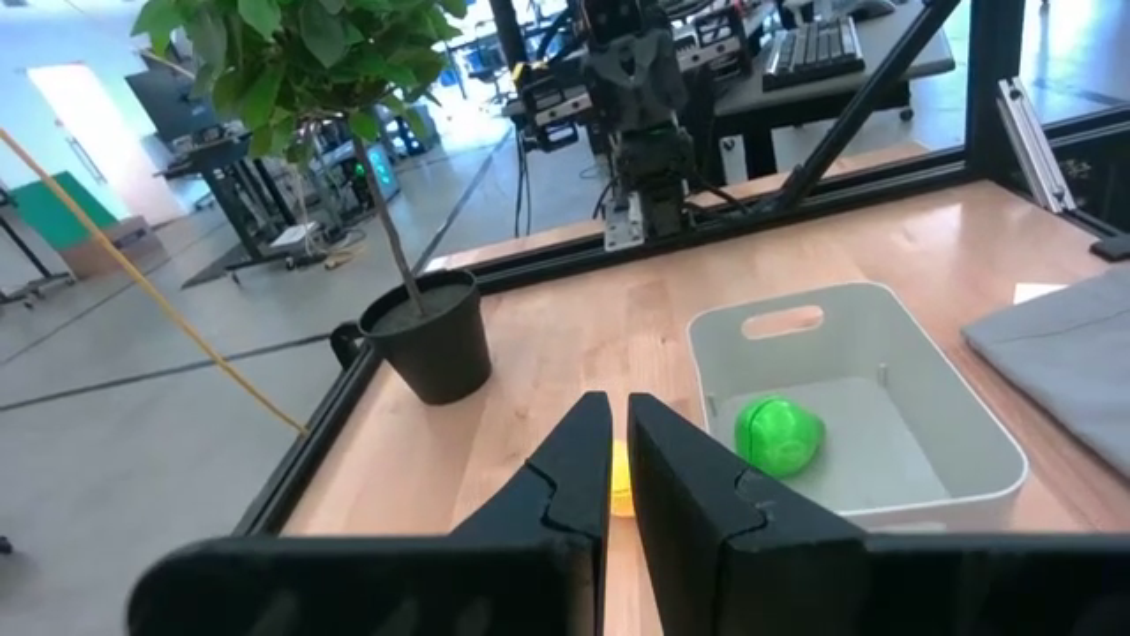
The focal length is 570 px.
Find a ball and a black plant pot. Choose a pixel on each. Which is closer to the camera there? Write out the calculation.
Ball: pixel (779, 431), depth ≈ 36.2 cm
Black plant pot: pixel (433, 343), depth ≈ 51.4 cm
Depths: 36.2 < 51.4
Closer: ball
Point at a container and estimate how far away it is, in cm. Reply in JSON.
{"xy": [920, 465], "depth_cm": 35.3}
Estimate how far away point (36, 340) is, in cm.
435.8
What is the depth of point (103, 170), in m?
5.062
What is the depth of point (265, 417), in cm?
247.3
